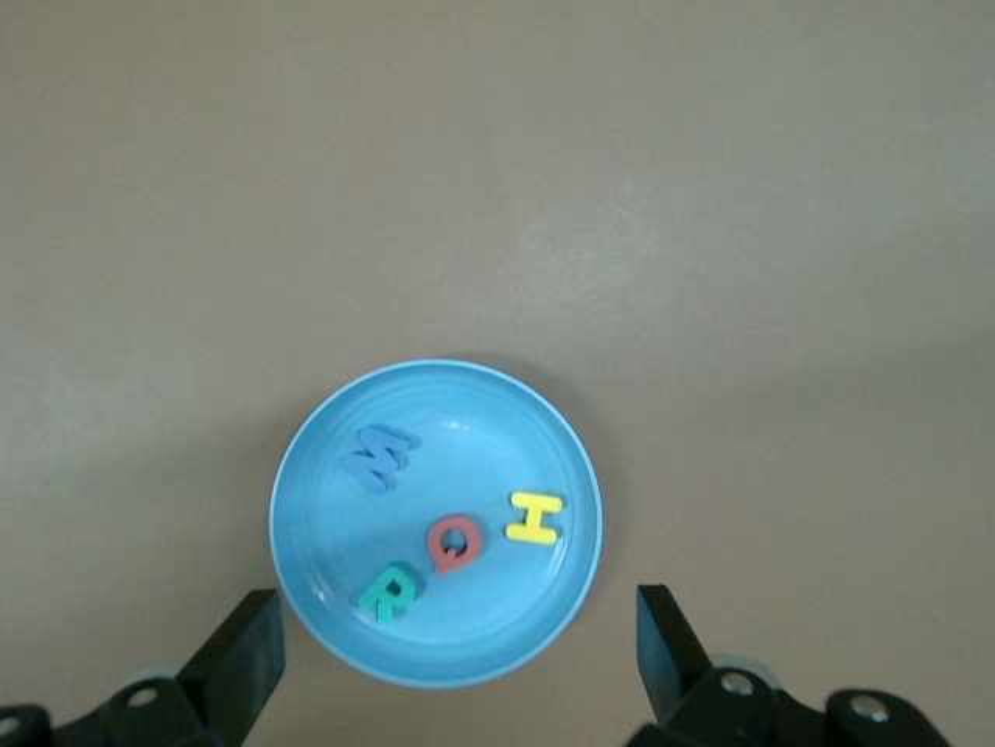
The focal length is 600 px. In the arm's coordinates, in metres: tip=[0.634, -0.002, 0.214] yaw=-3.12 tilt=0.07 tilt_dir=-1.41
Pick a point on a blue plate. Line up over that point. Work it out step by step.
Blue plate: pixel (426, 442)
Spot straight below the gripper: (484, 457)
Gap right in the picture ≈ -0.036 m
Gap up in the picture ≈ 0.009 m
Picture right, in the arm's axes = (cos(yaw), sin(yaw)) = (cos(-3.12), sin(-3.12)) = (-1.000, -0.022)
Picture up, in the arm's axes = (-sin(yaw), cos(yaw)) = (0.022, -1.000)
Move = gap right · picture right + gap up · picture up = -0.036 · (-1.000, -0.022) + 0.009 · (0.022, -1.000) = (0.036, -0.008) m
Target = tip + move = (0.634, -0.002) + (0.036, -0.008) = (0.670, -0.010) m
Length of the move = √(0.036² + (-0.008)²) = 0.037 m
Lined up before moving (within 0.02 m)? 0.037 ≥ 0.02, so no
